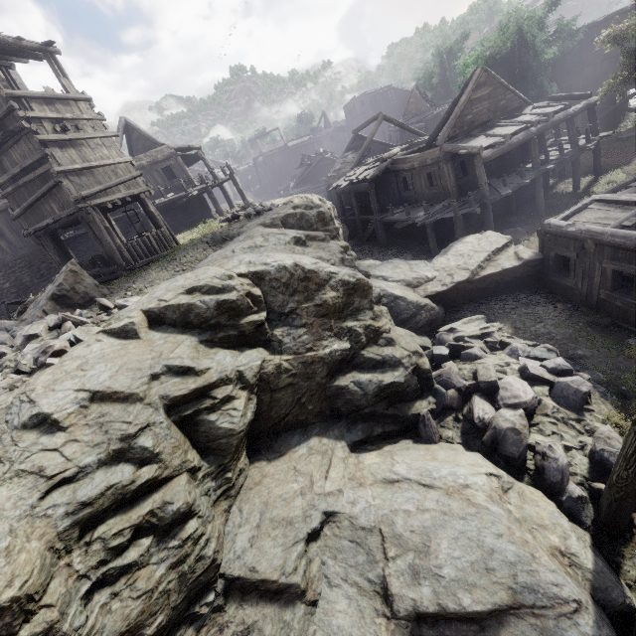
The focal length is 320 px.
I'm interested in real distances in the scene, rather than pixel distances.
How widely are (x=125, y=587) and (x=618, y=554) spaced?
873 centimetres

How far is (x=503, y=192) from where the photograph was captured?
17.5m

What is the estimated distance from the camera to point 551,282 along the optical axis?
13398 millimetres

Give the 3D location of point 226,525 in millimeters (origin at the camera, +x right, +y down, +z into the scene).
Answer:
(-1799, 4054, 6223)

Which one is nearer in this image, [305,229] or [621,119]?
[305,229]

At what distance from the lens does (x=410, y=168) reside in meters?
21.0

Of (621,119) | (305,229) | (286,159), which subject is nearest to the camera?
(305,229)

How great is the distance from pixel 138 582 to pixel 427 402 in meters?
7.58

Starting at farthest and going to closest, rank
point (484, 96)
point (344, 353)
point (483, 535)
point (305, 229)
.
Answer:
point (484, 96), point (305, 229), point (344, 353), point (483, 535)

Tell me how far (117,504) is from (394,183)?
23572 millimetres

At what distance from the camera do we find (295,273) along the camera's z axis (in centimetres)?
837

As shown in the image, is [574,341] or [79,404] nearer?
[79,404]

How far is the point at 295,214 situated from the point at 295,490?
1209cm

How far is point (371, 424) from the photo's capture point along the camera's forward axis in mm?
9000

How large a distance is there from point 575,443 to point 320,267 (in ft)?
24.7

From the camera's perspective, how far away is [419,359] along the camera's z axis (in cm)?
943

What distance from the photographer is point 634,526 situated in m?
6.40

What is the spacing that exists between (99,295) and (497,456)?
1249 cm

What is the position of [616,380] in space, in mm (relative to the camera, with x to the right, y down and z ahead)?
(8576, 1784, 9133)

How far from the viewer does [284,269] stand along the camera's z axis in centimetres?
826

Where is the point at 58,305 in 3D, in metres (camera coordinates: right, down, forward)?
(-7.67, -0.37, 9.38)

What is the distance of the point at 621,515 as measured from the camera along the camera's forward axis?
5.99 metres

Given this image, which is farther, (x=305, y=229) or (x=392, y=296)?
(x=305, y=229)
